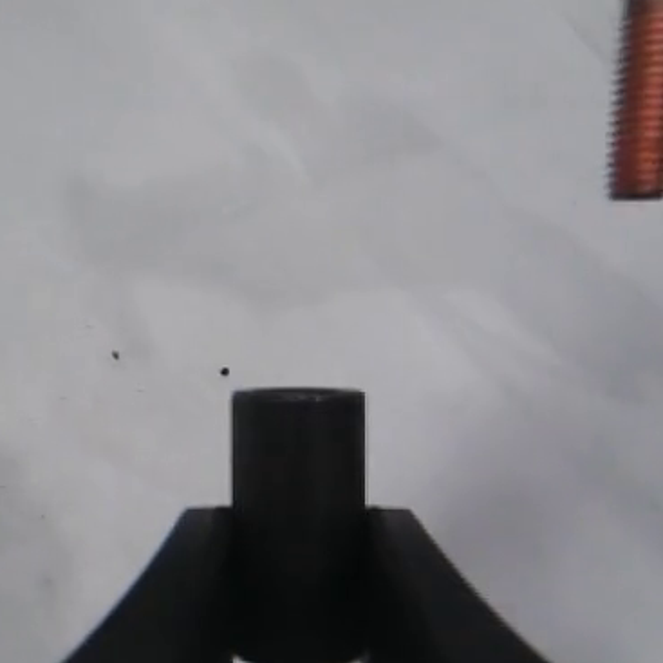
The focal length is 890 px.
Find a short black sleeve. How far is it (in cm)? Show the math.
Location: (300, 522)
Edges: (230, 530), (367, 530)
Span in the image = 367 - 230 = 137 px
Actual span: about 1.7 cm
Distance = focal length * actual span / span in the image = 890 * 1.7 / 137 = 11.0 cm
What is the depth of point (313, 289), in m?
0.355
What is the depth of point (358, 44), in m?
0.487
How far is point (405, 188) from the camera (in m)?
0.426
